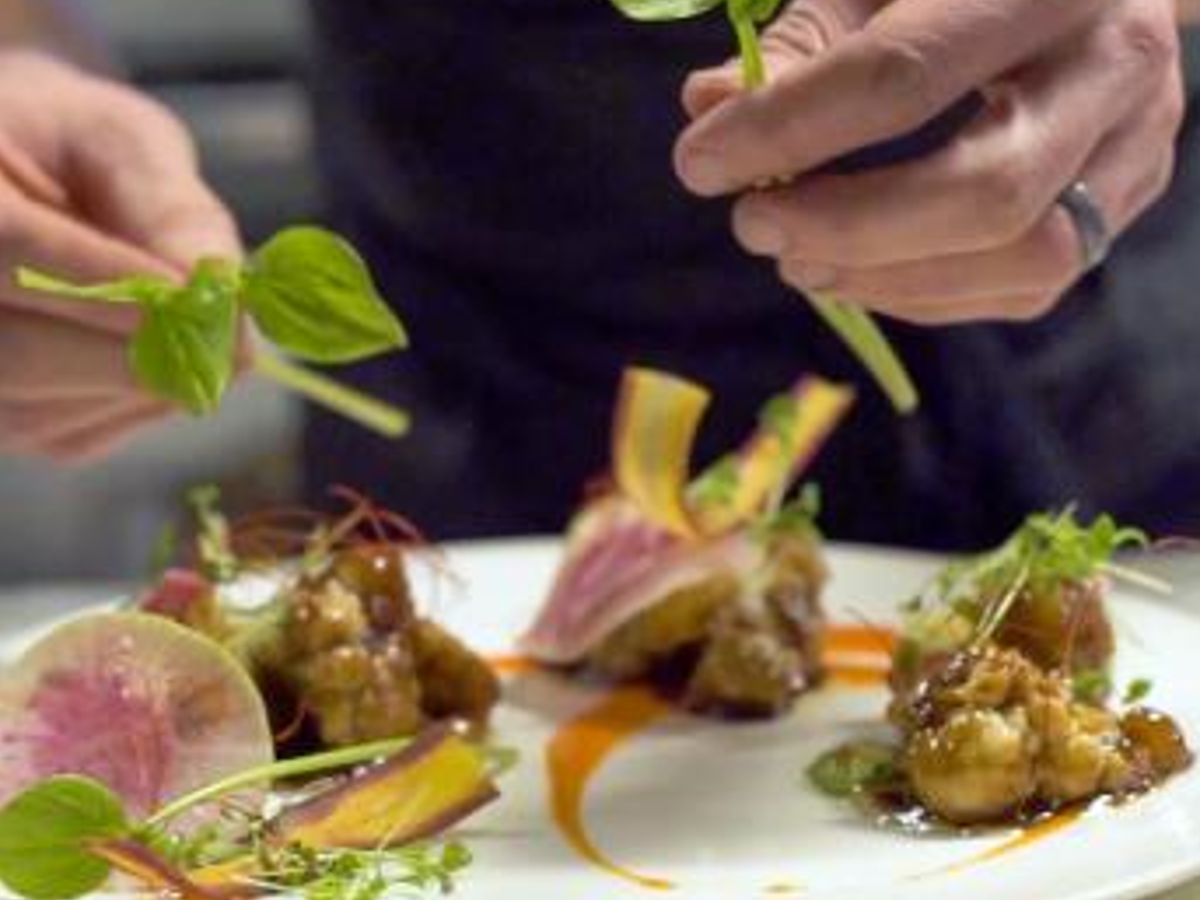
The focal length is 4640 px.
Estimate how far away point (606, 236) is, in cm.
117.0
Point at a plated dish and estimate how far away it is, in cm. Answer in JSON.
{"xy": [586, 744], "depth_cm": 94.6}
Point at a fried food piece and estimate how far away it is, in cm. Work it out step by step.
Position in the image: (1023, 740)
Endpoints: (893, 719), (1187, 758)
Size in the image = √((1187 - 893)² + (758 - 719)²) = 297 px
Actual size ≈ 5.6 cm
Depth = focal length · actual size / size in the image = 4640 · 5.6 / 297 = 87.5 cm
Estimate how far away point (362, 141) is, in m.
1.22
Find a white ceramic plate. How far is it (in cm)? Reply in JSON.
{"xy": [669, 828], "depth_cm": 87.7}
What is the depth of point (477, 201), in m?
1.19
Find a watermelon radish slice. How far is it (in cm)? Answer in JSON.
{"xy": [110, 716], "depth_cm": 87.4}
